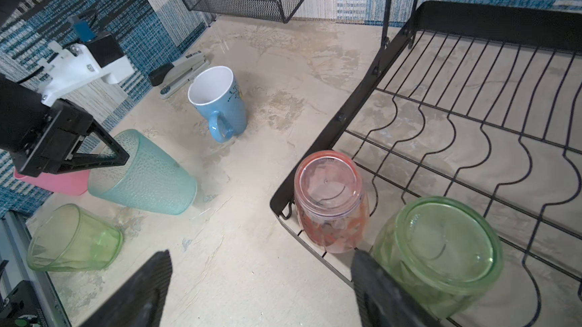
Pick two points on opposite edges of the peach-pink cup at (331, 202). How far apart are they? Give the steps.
True span ~ 11.3 cm
Endpoints: (319, 151), (343, 253)
Apparent span = sqrt((343 - 319)**2 + (253 - 151)**2) = 105 px
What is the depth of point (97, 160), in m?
0.262
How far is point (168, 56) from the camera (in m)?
0.724
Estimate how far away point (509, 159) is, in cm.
27.0
